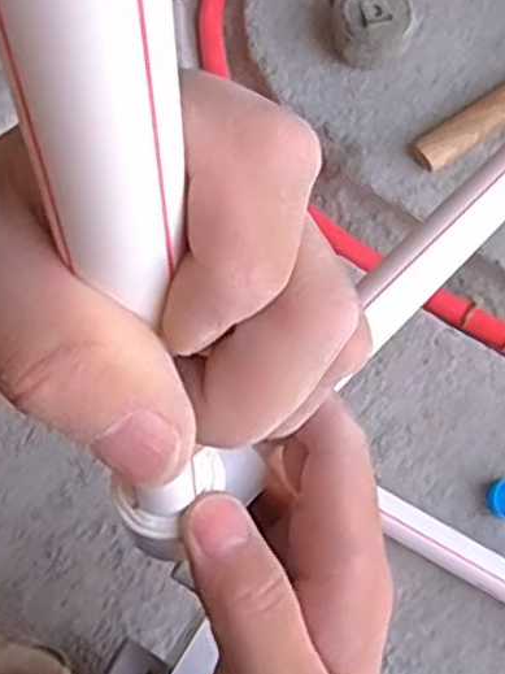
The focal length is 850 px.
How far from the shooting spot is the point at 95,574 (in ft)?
1.96

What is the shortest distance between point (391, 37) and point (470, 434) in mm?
304

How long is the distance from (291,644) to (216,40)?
0.55 meters

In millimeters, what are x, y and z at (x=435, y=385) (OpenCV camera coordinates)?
(133, 34, 610)

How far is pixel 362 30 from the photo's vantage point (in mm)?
620

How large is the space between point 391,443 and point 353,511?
1.133ft

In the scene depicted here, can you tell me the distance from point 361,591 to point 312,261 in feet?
0.43

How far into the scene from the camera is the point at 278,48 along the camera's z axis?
0.67 m

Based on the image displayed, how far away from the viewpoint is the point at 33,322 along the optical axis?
0.15m

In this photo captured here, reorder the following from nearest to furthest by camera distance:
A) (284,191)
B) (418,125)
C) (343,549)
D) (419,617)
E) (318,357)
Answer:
(284,191) → (318,357) → (343,549) → (419,617) → (418,125)

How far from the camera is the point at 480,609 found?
585 mm

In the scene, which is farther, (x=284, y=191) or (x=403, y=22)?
(x=403, y=22)

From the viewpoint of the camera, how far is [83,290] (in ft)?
0.51

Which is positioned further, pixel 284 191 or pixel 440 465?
pixel 440 465

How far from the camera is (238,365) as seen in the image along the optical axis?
172 mm

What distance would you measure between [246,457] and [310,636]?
0.07 meters

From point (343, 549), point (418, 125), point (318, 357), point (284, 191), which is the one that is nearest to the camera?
point (284, 191)

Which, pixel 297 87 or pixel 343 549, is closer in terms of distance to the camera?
pixel 343 549

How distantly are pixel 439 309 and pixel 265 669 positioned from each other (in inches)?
16.33

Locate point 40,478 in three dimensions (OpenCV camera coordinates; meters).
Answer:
(-0.143, 0.095, 0.607)

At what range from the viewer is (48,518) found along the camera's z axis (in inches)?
23.78

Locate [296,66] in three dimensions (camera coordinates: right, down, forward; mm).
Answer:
(35, -218, 663)

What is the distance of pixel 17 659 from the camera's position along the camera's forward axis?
55.4 cm
